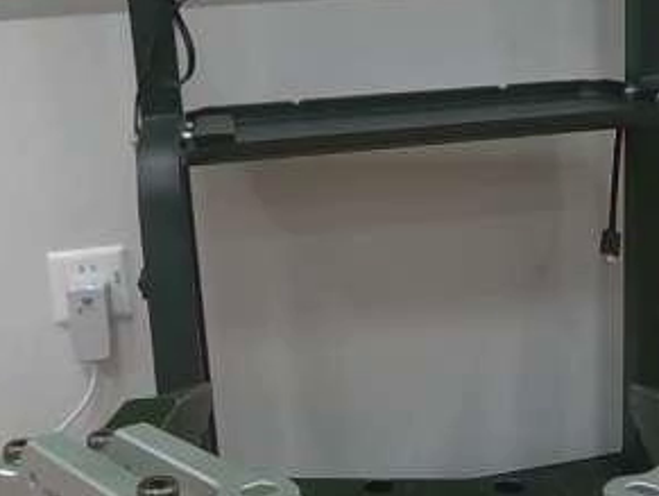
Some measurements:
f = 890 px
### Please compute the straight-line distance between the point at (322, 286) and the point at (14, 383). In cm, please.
approximately 37.0 centimetres

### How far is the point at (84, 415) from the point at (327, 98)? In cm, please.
approximately 46.6 centimetres

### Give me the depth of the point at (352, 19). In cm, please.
approximately 99.3 centimetres

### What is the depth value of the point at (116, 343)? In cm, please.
approximately 103.5 centimetres

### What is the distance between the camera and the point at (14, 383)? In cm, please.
approximately 104.1 centimetres

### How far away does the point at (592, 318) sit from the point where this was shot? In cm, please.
approximately 114.7 centimetres

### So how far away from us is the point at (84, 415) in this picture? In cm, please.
approximately 106.2 centimetres

